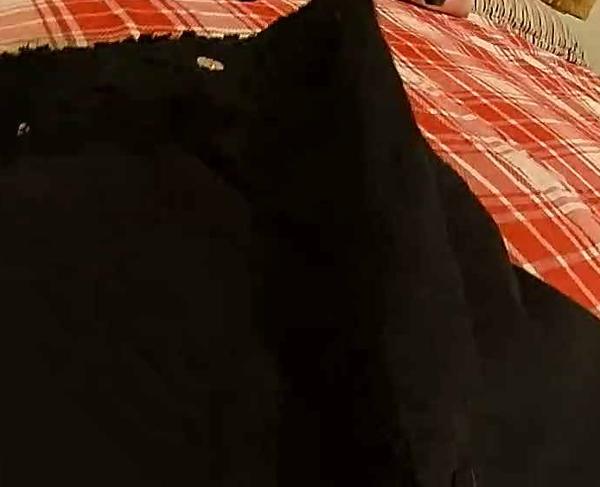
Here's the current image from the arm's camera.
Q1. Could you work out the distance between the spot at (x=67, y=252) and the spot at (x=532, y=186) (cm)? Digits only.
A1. 32.1

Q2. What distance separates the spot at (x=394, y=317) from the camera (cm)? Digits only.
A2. 14.3

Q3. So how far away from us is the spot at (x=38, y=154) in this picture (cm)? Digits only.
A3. 22.0

